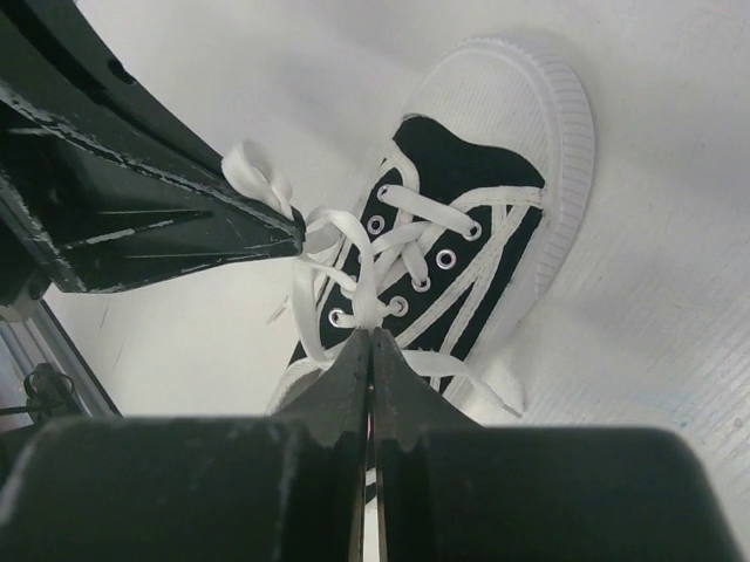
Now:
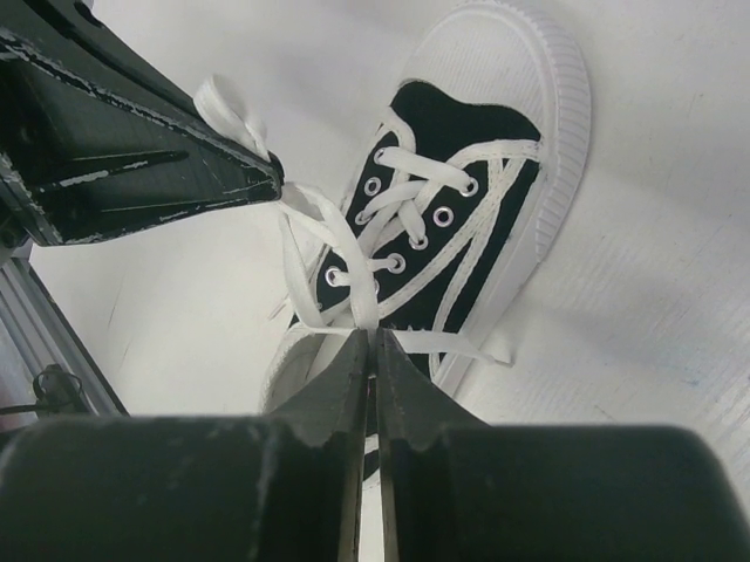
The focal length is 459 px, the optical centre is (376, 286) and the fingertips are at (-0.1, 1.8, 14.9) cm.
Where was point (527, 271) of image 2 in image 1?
[527, 307]
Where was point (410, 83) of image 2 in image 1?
[414, 118]
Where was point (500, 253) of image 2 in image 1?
[501, 296]
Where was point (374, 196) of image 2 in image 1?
[377, 235]
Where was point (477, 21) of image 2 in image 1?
[484, 61]
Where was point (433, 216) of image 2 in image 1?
[435, 258]
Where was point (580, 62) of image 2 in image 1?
[586, 106]
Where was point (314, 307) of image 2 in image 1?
[319, 344]
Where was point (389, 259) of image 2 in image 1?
[393, 303]
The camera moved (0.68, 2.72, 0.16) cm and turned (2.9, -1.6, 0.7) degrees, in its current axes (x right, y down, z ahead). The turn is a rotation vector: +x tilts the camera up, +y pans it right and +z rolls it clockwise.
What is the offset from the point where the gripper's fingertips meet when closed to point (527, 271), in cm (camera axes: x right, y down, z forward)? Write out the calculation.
Same point in image 1: (527, 307)
Lens distortion: small
Corrected for the turn = (527, 307) rotated by (-2.9, 1.6, -0.7) degrees = (542, 329)
Shift in y = 329 - 271 = 58 px
Pixels from centre = 329 - 286 = 43 px
Depth = (focal length * move down - pixels from centre * move ahead) / shift = (459 * 2.72 - 43 * 0.16) / 58 = (1248.48 - 6.88) / 58 = 1241.6 / 58 = 21.4 cm
Right of the camera = (x - centre x) * depth / focal length = (527 - 376) * 21.4 / 459 = 7.0 cm
Down from the camera = (y - centre y) * depth / focal length = (271 - 286) * 21.4 / 459 = -0.7 cm
From the fingertips = (right, down, depth) - fingertips = (7.0, -0.7, 21.4) - (-0.1, 1.8, 14.9) = (7.1, -2.5, 6.5) cm
If I closed now, would that point be between the fingertips? no
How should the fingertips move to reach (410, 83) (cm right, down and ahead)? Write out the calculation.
Same point in image 1: (414, 118)
Lens distortion: small
Corrected for the turn = (414, 118) rotated by (-2.9, 1.6, -0.7) degrees = (424, 143)
Shift in y = 143 - 83 = 60 px
Pixels from centre = 143 - 286 = -143 px
Depth = (focal length * move down - pixels from centre * move ahead) / shift = (459 * 2.72 - (-143) * 0.16) / 60 = (1248.48 - (-22.88)) / 60 = 1271.36 / 60 = 21.2 cm
Right of the camera = (x - centre x) * depth / focal length = (410 - 376) * 21.2 / 459 = 1.6 cm
Down from the camera = (y - centre y) * depth / focal length = (83 - 286) * 21.2 / 459 = -9.4 cm
From the fingertips = (right, down, depth) - fingertips = (1.6, -9.4, 21.2) - (-0.1, 1.8, 14.9) = (1.7, -11.2, 6.3) cm
If I closed now, would that point be between the fingertips? no
